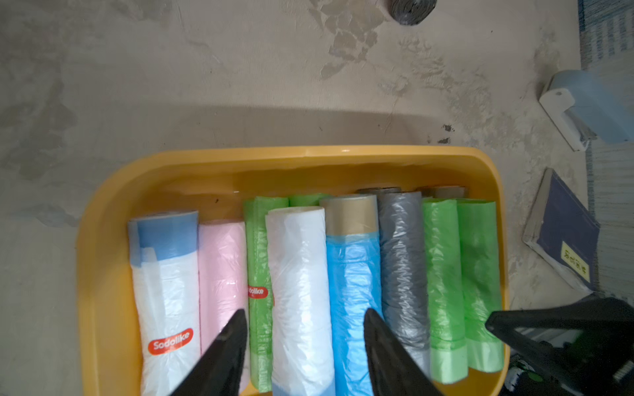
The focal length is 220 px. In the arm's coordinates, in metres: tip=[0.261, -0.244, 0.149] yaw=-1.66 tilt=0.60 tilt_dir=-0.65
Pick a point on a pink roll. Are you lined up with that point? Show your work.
Pink roll: pixel (220, 268)
Where the gripper would land if lowered straight down: (277, 274)
Error right in the image ≈ -0.037 m
Error up in the image ≈ -0.001 m
Image right, in the arm's axes = (cos(yaw), sin(yaw)) = (cos(-1.66), sin(-1.66)) = (-0.089, -0.996)
Image up, in the arm's axes = (-sin(yaw), cos(yaw)) = (0.996, -0.089)
Move = error right × image right + error up × image up = -0.037 × (-0.089, -0.996) + (-0.001) × (0.996, -0.089) = (0.002, 0.037) m
Goal = tip + move = (0.261, -0.244) + (0.002, 0.037) = (0.263, -0.207) m
Length of the move = √(0.002² + 0.037²) = 0.037 m
Lined up (within 0.02 m)? 0.037 ≥ 0.02, so no
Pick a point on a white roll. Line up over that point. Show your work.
White roll: pixel (298, 291)
Where the gripper would land if lowered straight down: (277, 274)
Error right in the image ≈ 0.012 m
Error up in the image ≈ -0.010 m
Image right, in the arm's axes = (cos(yaw), sin(yaw)) = (cos(-1.66), sin(-1.66)) = (-0.089, -0.996)
Image up, in the arm's axes = (-sin(yaw), cos(yaw)) = (0.996, -0.089)
Move = error right × image right + error up × image up = 0.012 × (-0.089, -0.996) + (-0.010) × (0.996, -0.089) = (-0.011, -0.011) m
Goal = tip + move = (0.261, -0.244) + (-0.011, -0.011) = (0.250, -0.255) m
Length of the move = √((-0.011)² + (-0.011)²) = 0.016 m
Lined up to begin with (within 0.02 m)? 0.016 < 0.02, so yes
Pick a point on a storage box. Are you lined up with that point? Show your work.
Storage box: pixel (291, 150)
Where the gripper would land if lowered straight down: (277, 274)
Error right in the image ≈ 0.009 m
Error up in the image ≈ 0.079 m
Image right, in the arm's axes = (cos(yaw), sin(yaw)) = (cos(-1.66), sin(-1.66)) = (-0.089, -0.996)
Image up, in the arm's axes = (-sin(yaw), cos(yaw)) = (0.996, -0.089)
Move = error right × image right + error up × image up = 0.009 × (-0.089, -0.996) + 0.079 × (0.996, -0.089) = (0.078, -0.016) m
Goal = tip + move = (0.261, -0.244) + (0.078, -0.016) = (0.339, -0.260) m
Length of the move = √(0.078² + (-0.016)²) = 0.080 m
Lined up (within 0.02 m)? 0.080 ≥ 0.02, so no
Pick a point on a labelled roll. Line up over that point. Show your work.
Labelled roll: pixel (164, 291)
Where the gripper would land if lowered straight down: (277, 274)
Error right in the image ≈ -0.073 m
Error up in the image ≈ -0.012 m
Image right, in the arm's axes = (cos(yaw), sin(yaw)) = (cos(-1.66), sin(-1.66)) = (-0.089, -0.996)
Image up, in the arm's axes = (-sin(yaw), cos(yaw)) = (0.996, -0.089)
Move = error right × image right + error up × image up = -0.073 × (-0.089, -0.996) + (-0.012) × (0.996, -0.089) = (-0.005, 0.074) m
Goal = tip + move = (0.261, -0.244) + (-0.005, 0.074) = (0.256, -0.170) m
Length of the move = √((-0.005)² + 0.074²) = 0.074 m
Lined up to begin with (within 0.02 m)? 0.074 ≥ 0.02, so no
